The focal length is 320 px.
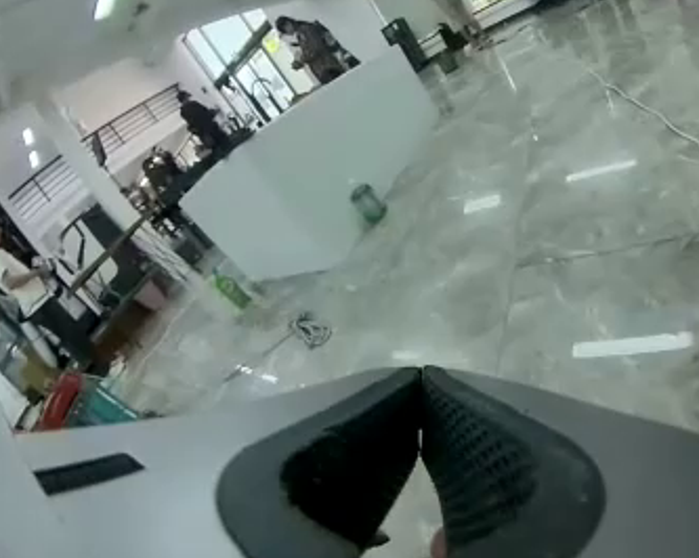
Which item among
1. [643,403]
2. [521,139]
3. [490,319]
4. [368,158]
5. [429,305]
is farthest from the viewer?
[368,158]

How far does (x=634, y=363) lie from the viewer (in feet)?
1.200

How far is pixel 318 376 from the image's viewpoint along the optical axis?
86.9cm

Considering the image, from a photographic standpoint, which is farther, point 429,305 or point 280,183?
point 280,183

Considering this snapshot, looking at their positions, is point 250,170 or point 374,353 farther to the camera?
point 250,170

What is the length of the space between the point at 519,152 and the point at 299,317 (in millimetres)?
1000

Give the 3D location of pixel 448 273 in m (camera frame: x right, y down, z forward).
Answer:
(0.255, -0.009, 0.803)

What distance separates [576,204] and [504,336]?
1.293 ft

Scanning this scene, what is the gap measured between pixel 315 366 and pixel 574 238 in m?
0.740

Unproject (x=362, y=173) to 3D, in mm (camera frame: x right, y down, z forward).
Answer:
(47, -471, 1371)

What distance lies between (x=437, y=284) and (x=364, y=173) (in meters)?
0.774

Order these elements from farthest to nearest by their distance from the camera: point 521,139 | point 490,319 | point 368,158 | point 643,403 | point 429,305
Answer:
point 368,158
point 521,139
point 429,305
point 490,319
point 643,403

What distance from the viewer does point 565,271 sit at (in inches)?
21.83

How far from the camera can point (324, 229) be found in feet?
3.947

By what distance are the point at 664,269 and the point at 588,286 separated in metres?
0.146

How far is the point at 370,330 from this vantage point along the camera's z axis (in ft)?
2.814

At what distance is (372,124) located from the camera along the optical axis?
1.449 metres

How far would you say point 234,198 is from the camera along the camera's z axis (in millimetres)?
1251

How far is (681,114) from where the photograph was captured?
512mm

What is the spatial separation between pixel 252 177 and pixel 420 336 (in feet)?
2.577

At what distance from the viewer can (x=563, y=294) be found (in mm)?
529

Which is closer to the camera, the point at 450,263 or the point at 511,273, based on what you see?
the point at 511,273

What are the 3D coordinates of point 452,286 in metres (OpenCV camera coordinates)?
(0.252, 0.023, 0.762)
